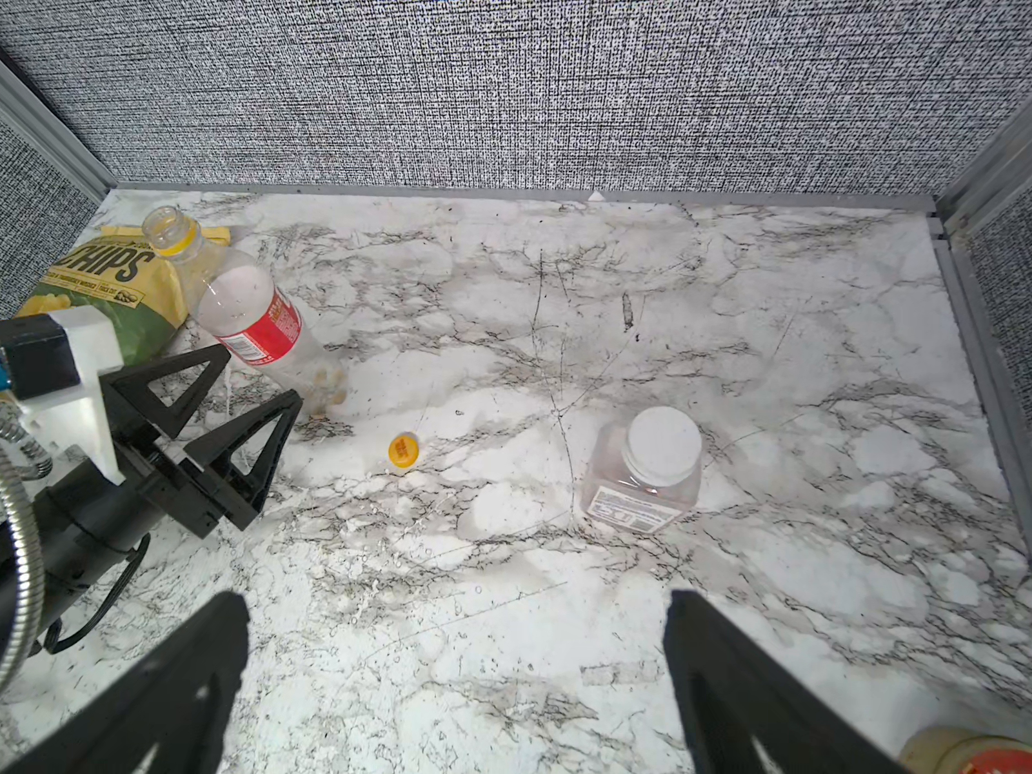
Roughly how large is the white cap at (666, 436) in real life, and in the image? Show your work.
Physical size ~ 4.3 cm
Edges: (650, 483), (676, 408)
Size in the image = sqrt((676 - 650)**2 + (483 - 408)**2) = 79 px
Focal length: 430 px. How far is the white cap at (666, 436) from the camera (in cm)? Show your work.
Depth = focal length * physical size / size in the image = 430 * 4.3 / 79 = 23.4 cm
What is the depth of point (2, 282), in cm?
64.7
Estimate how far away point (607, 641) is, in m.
0.341
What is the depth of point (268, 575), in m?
0.405
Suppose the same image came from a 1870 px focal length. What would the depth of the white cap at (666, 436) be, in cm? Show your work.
Depth = focal length * physical size / size in the image = 1870 * 4.3 / 79 = 101.8 cm
